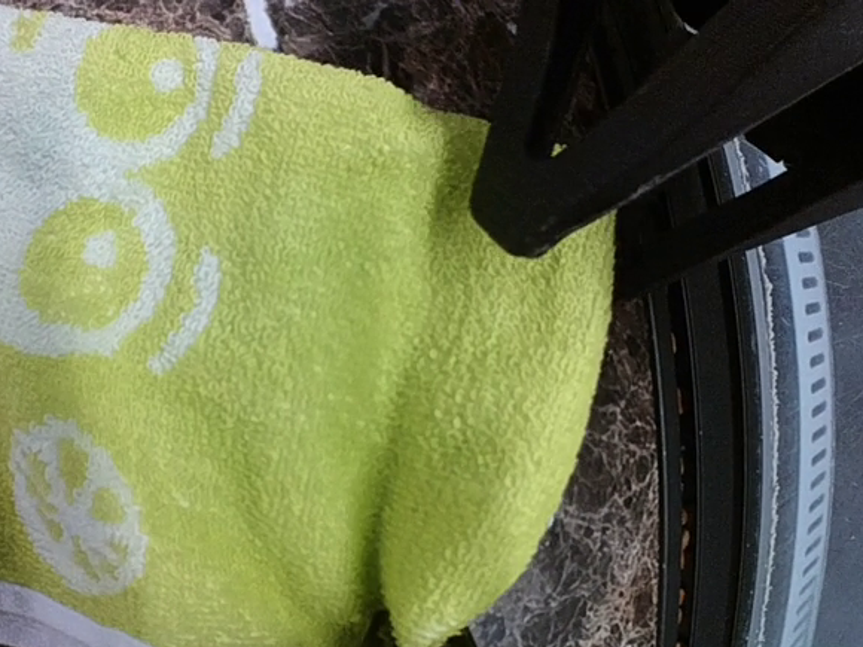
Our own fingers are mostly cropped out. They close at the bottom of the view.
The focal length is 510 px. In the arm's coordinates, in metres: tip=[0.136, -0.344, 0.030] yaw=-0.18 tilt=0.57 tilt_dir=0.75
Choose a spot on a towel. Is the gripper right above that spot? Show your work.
Towel: at (262, 400)
Where the gripper would land: (408, 617)
Offset right in the image: about -0.028 m
Offset up in the image: about 0.048 m
Image right, in the arm's axes = (cos(yaw), sin(yaw)) = (cos(-0.18), sin(-0.18)) = (0.984, -0.179)
Image up, in the arm's axes = (-sin(yaw), cos(yaw)) = (0.179, 0.984)
Move = offset right * image right + offset up * image up = -0.028 * (0.984, -0.179) + 0.048 * (0.179, 0.984) = (-0.019, 0.052) m
New position = tip + move = (0.136, -0.344) + (-0.019, 0.052) = (0.117, -0.292) m
Distance to move = sqrt((-0.019)^2 + 0.052^2) = 0.055 m
Lined up (within 0.02 m)? 0.055 >= 0.02, so no
